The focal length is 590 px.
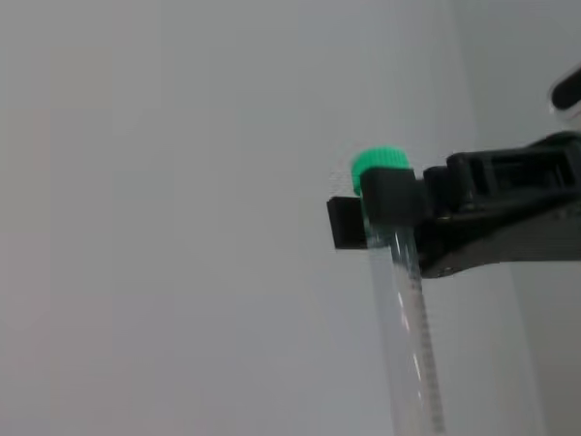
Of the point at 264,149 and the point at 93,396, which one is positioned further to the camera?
the point at 264,149

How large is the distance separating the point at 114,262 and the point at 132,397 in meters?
0.07

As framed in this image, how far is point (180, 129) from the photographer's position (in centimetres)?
35.4

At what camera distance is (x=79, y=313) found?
11.46 inches

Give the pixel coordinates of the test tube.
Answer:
(414, 323)

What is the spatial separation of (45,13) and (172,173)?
108 mm

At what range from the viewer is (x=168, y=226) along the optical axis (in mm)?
333

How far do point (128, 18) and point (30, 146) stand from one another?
102 mm

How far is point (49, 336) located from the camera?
0.919ft

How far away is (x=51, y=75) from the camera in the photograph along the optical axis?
314 millimetres

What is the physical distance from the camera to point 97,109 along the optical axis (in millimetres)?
324

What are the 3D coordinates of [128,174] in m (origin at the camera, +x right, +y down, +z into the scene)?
(-0.089, -0.024, 0.326)

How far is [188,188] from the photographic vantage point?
13.67 inches

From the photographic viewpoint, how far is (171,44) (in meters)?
0.36

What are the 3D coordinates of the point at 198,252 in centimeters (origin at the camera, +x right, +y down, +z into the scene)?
(-5.3, 2.0, 34.0)

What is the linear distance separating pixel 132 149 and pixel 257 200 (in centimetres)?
8.6
